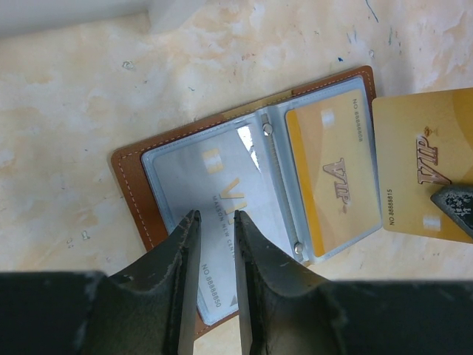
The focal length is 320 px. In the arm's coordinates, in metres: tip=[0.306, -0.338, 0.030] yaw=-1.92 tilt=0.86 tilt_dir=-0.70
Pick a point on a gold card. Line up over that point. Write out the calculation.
Gold card: at (436, 127)
Where the gripper would land: (210, 215)
Error right in the picture ≈ 0.110 m
Error up in the picture ≈ 0.044 m
Picture right, in the arm's axes = (cos(yaw), sin(yaw)) = (cos(-1.92), sin(-1.92)) = (-0.342, -0.940)
Picture up, in the arm's axes = (-sin(yaw), cos(yaw)) = (0.940, -0.342)
Move = error right × picture right + error up × picture up = 0.110 × (-0.342, -0.940) + 0.044 × (0.940, -0.342) = (0.004, -0.118) m
Target = tip + move = (0.306, -0.338) + (0.004, -0.118) = (0.310, -0.456) m
Distance to move = √(0.004² + (-0.118)²) = 0.118 m
Lined up to begin with (within 0.02 m)? 0.118 ≥ 0.02, so no
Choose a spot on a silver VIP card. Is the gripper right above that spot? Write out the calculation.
Silver VIP card: at (208, 170)
Where the gripper would land: (210, 215)
Error right in the picture ≈ -0.002 m
Error up in the picture ≈ 0.022 m
Picture right, in the arm's axes = (cos(yaw), sin(yaw)) = (cos(-1.92), sin(-1.92)) = (-0.342, -0.940)
Picture up, in the arm's axes = (-sin(yaw), cos(yaw)) = (0.940, -0.342)
Move = error right × picture right + error up × picture up = -0.002 × (-0.342, -0.940) + 0.022 × (0.940, -0.342) = (0.021, -0.006) m
Target = tip + move = (0.306, -0.338) + (0.021, -0.006) = (0.327, -0.344) m
Distance to move = √(0.021² + (-0.006)²) = 0.022 m
Lined up (within 0.02 m)? 0.022 ≥ 0.02, so no
